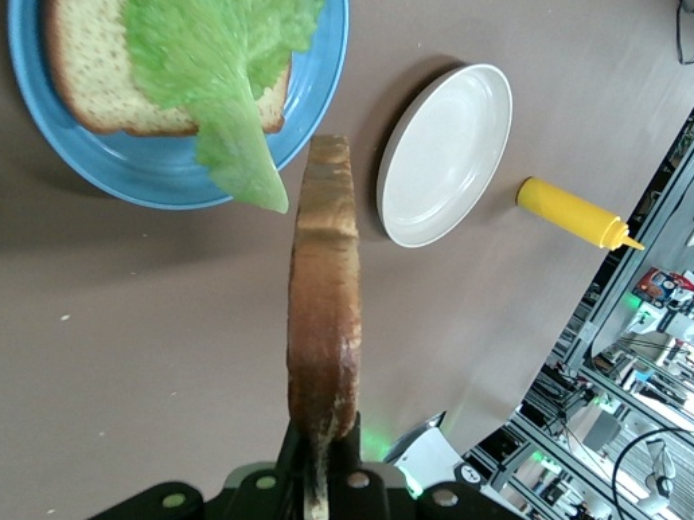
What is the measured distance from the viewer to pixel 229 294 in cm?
44.4

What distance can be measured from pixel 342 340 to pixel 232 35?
219mm

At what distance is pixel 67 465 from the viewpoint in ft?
1.366

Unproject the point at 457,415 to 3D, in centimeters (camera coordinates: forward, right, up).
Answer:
(118.0, 25.1, -35.2)

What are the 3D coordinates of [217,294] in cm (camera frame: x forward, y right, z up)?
(43.3, -10.7, -2.9)

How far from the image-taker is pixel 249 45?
283mm

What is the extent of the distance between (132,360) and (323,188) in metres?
0.324

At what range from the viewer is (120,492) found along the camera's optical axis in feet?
1.574

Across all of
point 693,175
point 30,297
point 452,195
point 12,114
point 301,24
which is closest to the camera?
point 12,114

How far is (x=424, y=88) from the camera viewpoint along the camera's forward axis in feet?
1.537

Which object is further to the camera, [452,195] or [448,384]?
[448,384]

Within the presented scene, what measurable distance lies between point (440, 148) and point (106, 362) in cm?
37.0

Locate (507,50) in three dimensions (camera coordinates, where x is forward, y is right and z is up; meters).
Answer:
(0.543, 0.171, 0.224)

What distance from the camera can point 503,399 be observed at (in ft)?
4.760

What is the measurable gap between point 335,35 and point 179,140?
4.96 inches

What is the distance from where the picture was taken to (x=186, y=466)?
1.747ft

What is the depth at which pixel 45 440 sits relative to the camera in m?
0.386

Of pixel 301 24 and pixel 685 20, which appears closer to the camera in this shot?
pixel 301 24

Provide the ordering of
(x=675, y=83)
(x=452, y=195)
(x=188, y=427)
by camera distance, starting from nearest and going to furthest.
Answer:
1. (x=188, y=427)
2. (x=452, y=195)
3. (x=675, y=83)

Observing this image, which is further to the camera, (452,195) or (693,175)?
(693,175)

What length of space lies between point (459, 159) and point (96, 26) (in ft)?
1.354

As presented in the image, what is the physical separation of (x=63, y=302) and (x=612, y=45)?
760mm

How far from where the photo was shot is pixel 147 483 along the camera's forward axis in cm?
50.0
